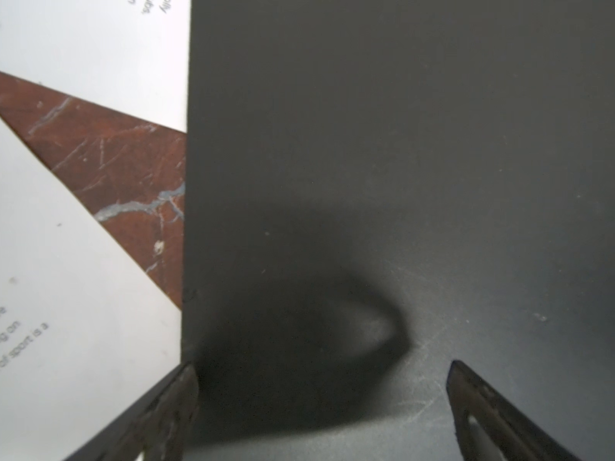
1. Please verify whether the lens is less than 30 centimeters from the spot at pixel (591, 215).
yes
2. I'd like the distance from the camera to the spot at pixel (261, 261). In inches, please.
4.0 inches
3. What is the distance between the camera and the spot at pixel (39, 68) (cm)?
9.5 centimeters
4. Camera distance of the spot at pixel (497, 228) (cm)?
11.3 centimeters
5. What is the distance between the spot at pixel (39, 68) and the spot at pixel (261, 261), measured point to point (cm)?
9.9 centimeters
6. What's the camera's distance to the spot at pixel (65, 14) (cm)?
9.5 centimeters
